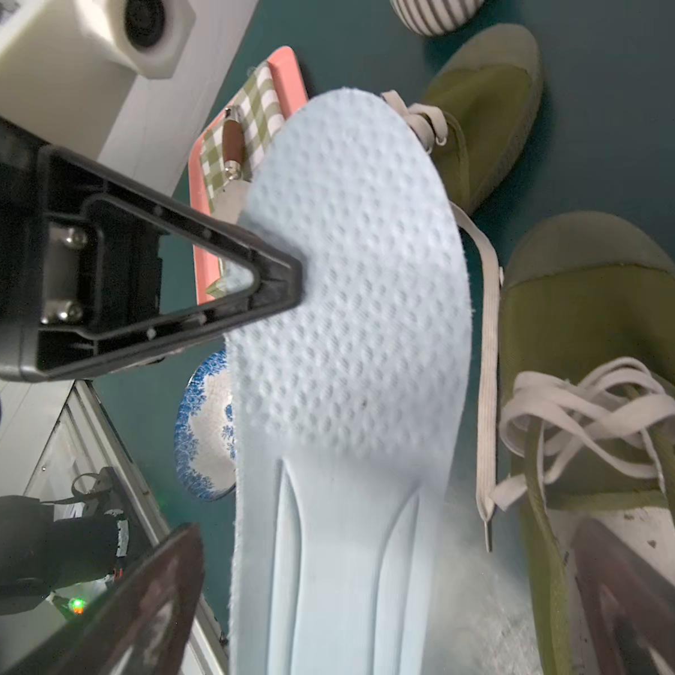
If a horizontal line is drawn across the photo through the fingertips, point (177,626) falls below it.
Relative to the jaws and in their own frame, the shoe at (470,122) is 5.8 centimetres right, 9.2 centimetres up and 23.1 centimetres forward.
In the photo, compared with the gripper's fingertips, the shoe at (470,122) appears higher.
